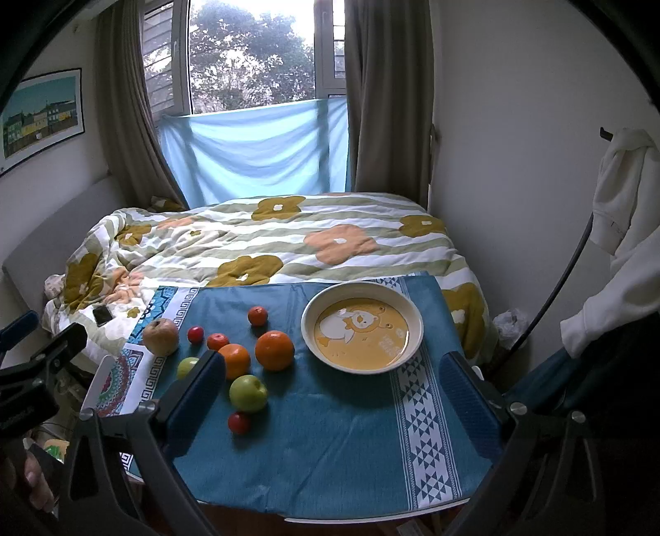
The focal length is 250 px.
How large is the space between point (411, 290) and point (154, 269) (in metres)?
1.05

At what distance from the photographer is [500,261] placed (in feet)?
2.83

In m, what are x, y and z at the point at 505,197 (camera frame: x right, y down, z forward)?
(0.682, -0.328, 0.774)

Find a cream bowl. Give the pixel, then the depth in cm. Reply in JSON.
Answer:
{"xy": [414, 330], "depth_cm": 39.9}

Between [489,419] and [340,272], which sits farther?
[340,272]

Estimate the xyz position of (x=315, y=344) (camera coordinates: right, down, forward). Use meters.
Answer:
(-0.025, 0.102, 0.396)

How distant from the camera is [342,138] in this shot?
1466mm

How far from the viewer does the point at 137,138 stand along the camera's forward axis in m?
1.11

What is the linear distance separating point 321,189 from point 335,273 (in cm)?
100.0

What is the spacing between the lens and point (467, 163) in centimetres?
98.8

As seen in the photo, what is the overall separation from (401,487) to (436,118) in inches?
64.08

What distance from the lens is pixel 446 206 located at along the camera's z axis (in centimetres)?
127.9

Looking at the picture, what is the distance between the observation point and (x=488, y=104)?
0.71 meters

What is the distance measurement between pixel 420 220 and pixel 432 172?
0.49m

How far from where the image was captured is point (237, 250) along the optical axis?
1.01 metres

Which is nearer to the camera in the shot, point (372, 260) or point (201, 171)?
point (372, 260)

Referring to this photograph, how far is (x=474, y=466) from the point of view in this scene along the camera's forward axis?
0.747ft

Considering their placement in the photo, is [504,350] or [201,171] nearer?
[504,350]

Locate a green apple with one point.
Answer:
[186, 366]
